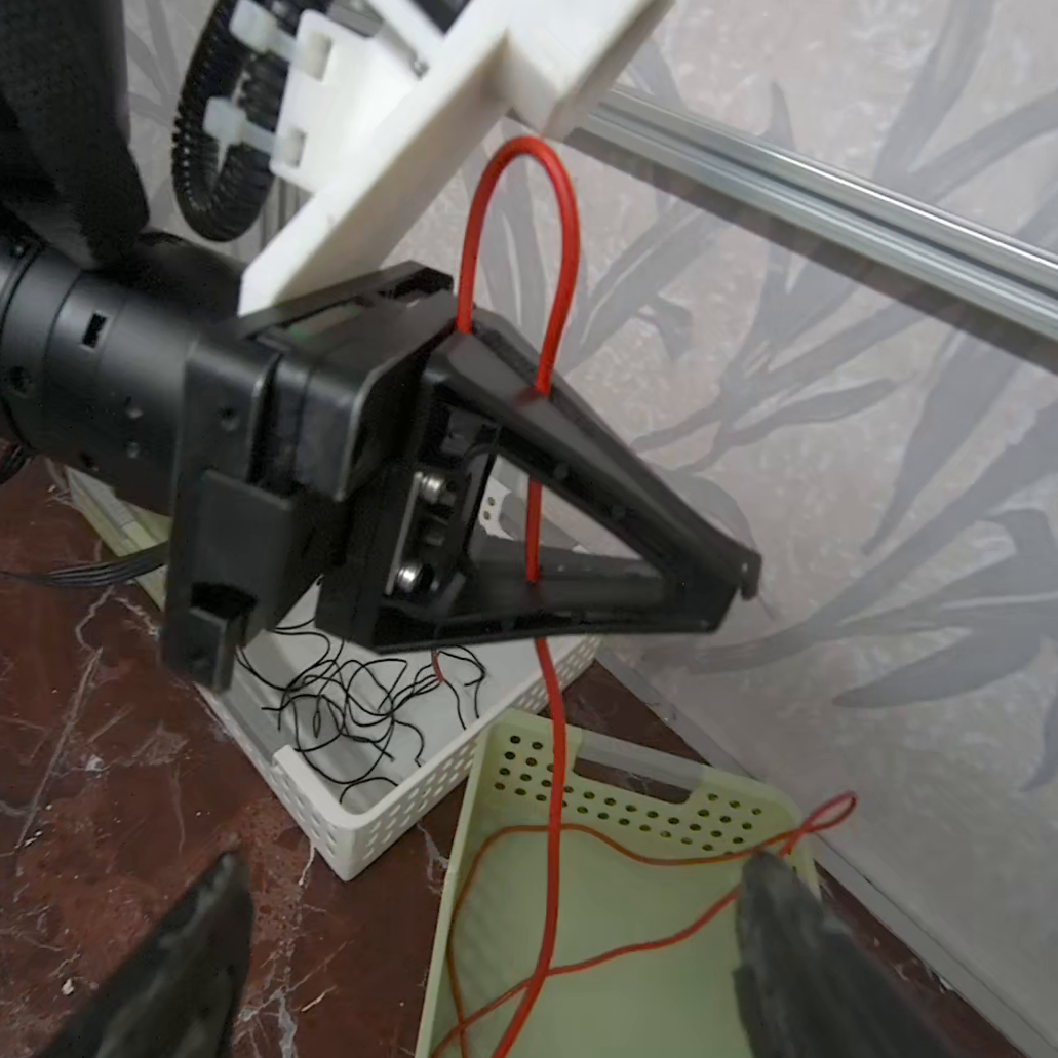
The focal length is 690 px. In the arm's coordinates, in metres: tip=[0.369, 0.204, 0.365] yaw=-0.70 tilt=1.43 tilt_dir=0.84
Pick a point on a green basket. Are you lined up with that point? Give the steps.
Green basket: pixel (637, 810)
Going straight down, the gripper lands: below the picture
Error right in the picture ≈ 0.169 m
Error up in the picture ≈ 0.215 m
Picture right, in the arm's axes = (cos(yaw), sin(yaw)) = (cos(-0.70), sin(-0.70)) = (0.765, -0.644)
Picture up, in the arm's axes = (-sin(yaw), cos(yaw)) = (0.644, 0.765)
Move = error right × picture right + error up × picture up = 0.169 × (0.765, -0.644) + 0.215 × (0.644, 0.765) = (0.268, 0.056) m
Goal = tip + move = (0.369, 0.204) + (0.268, 0.056) = (0.637, 0.260) m
Distance to move = √(0.268² + 0.056²) = 0.274 m
Lined up (within 0.02 m)? 0.274 ≥ 0.02, so no
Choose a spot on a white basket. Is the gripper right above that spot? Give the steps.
White basket: pixel (381, 830)
Going straight down, the gripper lands: below the picture
Error right in the picture ≈ 0.000 m
Error up in the picture ≈ 0.180 m
Picture right, in the arm's axes = (cos(yaw), sin(yaw)) = (cos(-0.70), sin(-0.70)) = (0.765, -0.644)
Picture up, in the arm's axes = (-sin(yaw), cos(yaw)) = (0.644, 0.765)
Move = error right × picture right + error up × picture up = 0.000 × (0.765, -0.644) + 0.180 × (0.644, 0.765) = (0.116, 0.138) m
Goal = tip + move = (0.369, 0.204) + (0.116, 0.138) = (0.485, 0.342) m
Distance to move = √(0.116² + 0.138²) = 0.180 m
Lined up (within 0.02 m)? 0.180 ≥ 0.02, so no
